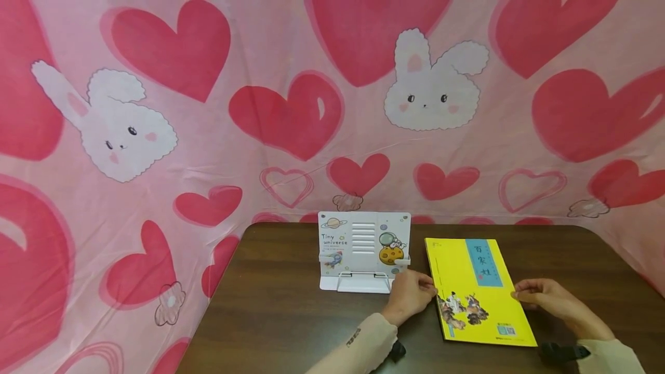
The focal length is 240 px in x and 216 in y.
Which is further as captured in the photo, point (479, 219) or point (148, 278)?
point (479, 219)

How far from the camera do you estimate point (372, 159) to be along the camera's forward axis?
59.0cm

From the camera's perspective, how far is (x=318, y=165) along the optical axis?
2.000 ft

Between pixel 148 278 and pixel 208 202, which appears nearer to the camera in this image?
pixel 148 278

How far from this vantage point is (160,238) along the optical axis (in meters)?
0.459

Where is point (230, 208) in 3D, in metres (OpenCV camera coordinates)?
(-0.267, 0.066, 0.626)

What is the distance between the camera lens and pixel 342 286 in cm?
57.8

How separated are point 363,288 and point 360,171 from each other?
313mm

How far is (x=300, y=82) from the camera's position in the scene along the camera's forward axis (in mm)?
484

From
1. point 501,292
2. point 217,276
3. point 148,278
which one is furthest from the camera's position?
point 217,276

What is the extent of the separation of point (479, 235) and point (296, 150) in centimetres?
58.0

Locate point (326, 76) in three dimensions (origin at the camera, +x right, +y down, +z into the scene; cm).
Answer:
(-1.3, -23.4, 46.3)

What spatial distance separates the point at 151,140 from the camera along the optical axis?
0.446 m

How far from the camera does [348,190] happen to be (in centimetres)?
65.9

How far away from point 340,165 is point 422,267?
395 millimetres

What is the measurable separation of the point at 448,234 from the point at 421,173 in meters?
0.242

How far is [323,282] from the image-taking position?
59.1 cm

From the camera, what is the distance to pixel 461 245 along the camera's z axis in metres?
0.592

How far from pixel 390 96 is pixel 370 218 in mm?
290

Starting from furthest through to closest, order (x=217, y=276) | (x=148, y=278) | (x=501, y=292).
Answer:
(x=217, y=276) > (x=501, y=292) > (x=148, y=278)

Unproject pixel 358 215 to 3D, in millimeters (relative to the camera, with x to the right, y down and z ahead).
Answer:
(56, 76, 548)

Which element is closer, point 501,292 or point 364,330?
point 364,330

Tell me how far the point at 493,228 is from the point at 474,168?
260mm
